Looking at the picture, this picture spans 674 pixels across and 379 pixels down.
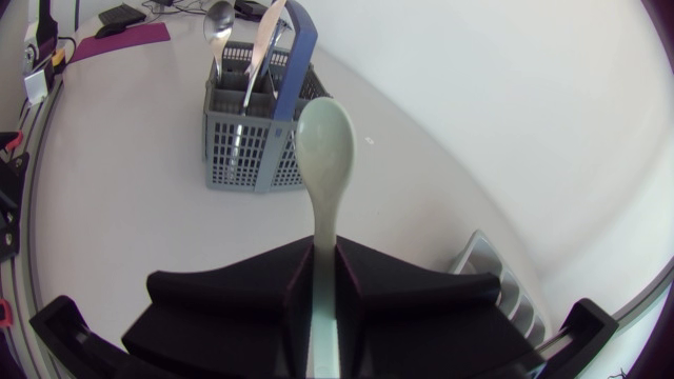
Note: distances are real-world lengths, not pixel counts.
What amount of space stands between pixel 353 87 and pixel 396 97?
0.15m

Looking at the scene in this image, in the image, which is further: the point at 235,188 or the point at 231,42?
the point at 231,42

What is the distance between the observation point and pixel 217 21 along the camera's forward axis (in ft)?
0.73

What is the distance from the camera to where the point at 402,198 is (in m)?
0.41

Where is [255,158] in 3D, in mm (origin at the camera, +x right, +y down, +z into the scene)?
(-79, -21, 254)

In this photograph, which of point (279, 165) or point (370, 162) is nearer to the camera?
point (279, 165)

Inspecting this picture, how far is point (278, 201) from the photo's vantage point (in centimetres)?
30.7

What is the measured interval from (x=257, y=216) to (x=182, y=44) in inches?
23.28

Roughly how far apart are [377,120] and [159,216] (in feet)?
1.67

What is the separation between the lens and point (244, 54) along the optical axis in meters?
0.35

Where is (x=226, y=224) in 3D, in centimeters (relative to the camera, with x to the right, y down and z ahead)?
(-11.6, 5.5, 25.7)

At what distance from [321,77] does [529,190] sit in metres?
0.67

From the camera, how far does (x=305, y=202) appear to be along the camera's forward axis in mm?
324

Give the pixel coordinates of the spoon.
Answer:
[323,137]

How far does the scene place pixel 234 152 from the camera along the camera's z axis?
0.24 m

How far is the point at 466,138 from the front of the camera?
1.934ft

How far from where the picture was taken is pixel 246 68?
0.32 meters

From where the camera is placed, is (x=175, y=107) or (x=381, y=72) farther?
(x=381, y=72)
